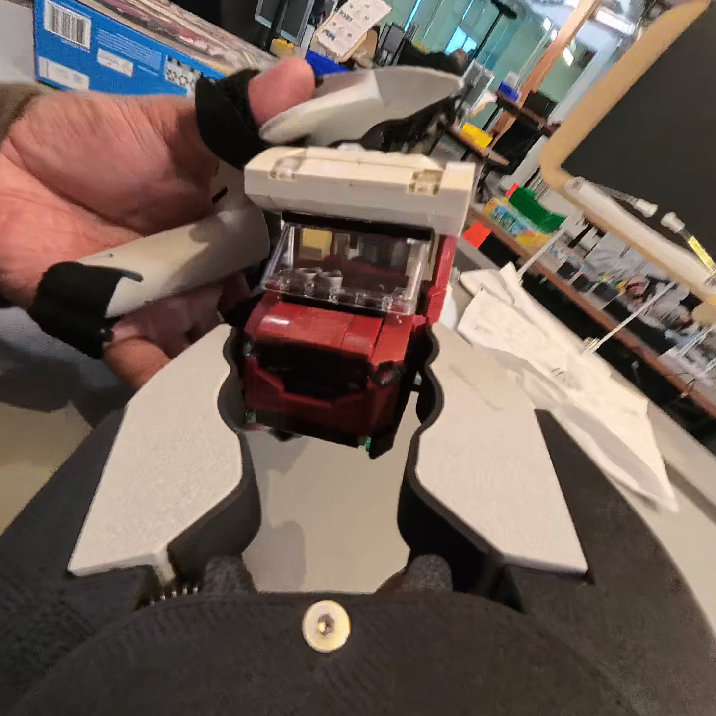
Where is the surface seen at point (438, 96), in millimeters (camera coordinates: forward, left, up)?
(141, -28, 93)

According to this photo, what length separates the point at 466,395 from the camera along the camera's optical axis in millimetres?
97

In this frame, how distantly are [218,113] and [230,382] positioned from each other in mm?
104

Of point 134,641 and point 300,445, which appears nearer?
point 134,641

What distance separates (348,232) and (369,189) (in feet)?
0.05

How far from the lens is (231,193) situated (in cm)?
16.6

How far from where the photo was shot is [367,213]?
0.11 meters

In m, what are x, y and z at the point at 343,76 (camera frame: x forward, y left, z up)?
(0.149, 0.006, 0.107)

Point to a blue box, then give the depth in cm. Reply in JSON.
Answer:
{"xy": [109, 50], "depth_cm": 34.6}

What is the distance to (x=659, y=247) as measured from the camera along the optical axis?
0.50 m

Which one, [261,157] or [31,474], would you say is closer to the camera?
[261,157]

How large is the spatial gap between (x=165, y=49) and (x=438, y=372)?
0.44m

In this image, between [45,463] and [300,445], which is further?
[300,445]

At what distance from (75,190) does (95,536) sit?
0.14 m

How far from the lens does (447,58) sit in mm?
4369

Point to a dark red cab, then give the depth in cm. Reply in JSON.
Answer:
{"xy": [322, 356], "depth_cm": 10.9}

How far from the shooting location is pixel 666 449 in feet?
1.65

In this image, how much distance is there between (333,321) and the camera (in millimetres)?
113

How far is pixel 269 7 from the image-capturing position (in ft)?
5.64
